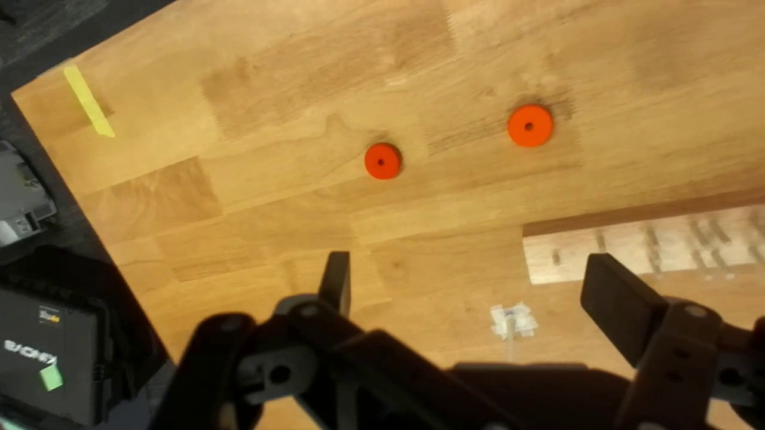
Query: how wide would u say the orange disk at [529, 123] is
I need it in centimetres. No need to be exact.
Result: 4
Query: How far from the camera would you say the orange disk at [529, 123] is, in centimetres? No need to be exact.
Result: 39
